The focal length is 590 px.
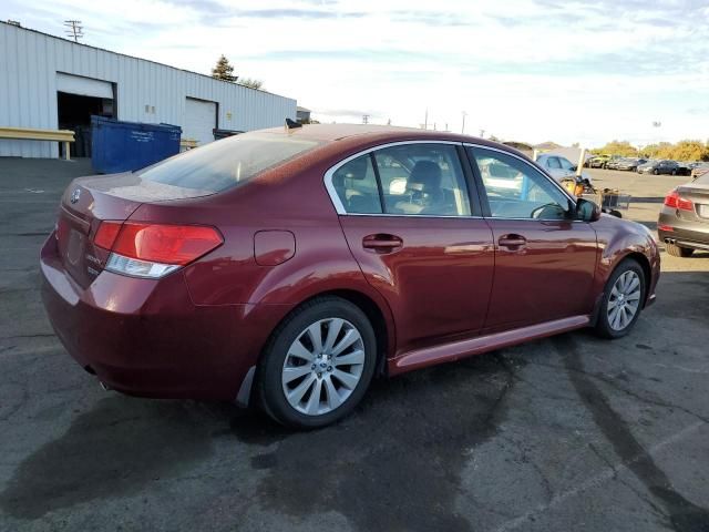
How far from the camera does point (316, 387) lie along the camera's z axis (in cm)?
310

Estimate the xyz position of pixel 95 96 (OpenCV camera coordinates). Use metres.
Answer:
(-9.71, -6.34, 22.00)

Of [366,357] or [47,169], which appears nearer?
[366,357]

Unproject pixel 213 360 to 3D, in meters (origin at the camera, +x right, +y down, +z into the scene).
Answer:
(-0.66, 0.44, 2.72)

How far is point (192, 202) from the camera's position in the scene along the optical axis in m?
2.69

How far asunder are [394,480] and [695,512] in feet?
4.46

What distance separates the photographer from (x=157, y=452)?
285 centimetres

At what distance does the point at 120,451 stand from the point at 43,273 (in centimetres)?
111

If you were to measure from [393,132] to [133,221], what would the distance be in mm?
1670

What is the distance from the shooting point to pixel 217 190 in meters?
2.90

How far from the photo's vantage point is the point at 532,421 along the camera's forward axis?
342 centimetres

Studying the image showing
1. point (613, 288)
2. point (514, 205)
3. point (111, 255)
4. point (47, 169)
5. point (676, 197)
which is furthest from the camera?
point (47, 169)

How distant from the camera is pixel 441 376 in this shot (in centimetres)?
399

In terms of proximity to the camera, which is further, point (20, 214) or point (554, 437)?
point (20, 214)

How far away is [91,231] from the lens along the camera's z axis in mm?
2781

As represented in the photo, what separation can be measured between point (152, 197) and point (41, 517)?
1.42 m

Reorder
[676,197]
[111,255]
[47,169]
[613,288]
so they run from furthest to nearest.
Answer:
1. [47,169]
2. [676,197]
3. [613,288]
4. [111,255]

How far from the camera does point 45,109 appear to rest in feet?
66.1

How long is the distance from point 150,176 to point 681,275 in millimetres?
7114

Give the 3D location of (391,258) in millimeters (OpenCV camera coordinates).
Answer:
(202, -39, 3193)

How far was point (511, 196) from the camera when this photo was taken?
400 centimetres

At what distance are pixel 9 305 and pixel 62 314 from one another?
2.28m

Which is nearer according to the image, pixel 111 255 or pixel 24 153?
pixel 111 255
